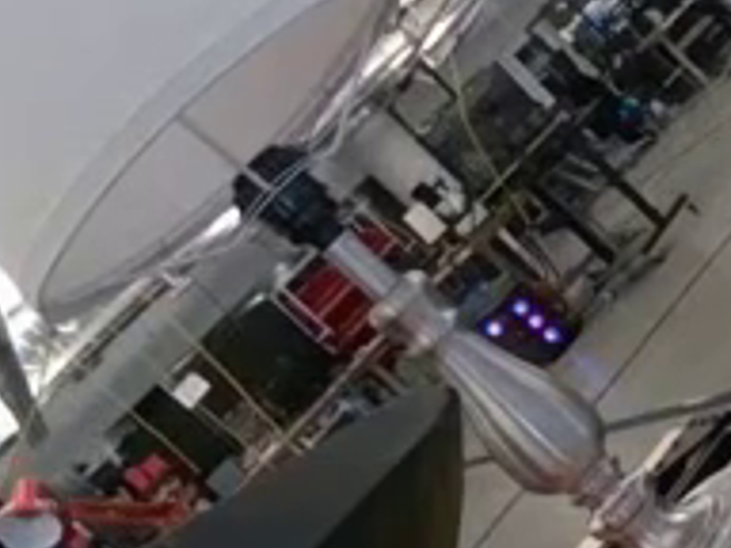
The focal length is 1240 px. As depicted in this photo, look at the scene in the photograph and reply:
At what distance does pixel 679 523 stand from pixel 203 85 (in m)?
0.334

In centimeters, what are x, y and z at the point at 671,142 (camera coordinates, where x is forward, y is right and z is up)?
(520.6, 131.3, 56.7)

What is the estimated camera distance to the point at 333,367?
471.6 centimetres

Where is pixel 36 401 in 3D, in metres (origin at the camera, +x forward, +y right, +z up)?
(5.015, -1.167, -0.466)

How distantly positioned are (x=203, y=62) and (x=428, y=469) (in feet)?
1.615

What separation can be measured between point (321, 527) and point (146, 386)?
4.869m

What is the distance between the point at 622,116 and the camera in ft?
16.475

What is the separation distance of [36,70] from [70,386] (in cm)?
448.0

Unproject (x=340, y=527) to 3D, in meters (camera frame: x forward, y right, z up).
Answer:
(0.080, -0.001, -0.016)

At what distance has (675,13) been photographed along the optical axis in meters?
4.866

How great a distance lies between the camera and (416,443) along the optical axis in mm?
95

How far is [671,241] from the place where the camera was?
5159mm

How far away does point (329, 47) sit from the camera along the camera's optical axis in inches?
24.68

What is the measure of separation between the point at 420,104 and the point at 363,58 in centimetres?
447.4

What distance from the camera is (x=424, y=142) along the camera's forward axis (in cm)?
505.4

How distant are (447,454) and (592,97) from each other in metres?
5.026

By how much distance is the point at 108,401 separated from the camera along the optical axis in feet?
16.135

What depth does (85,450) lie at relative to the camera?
16.311 feet
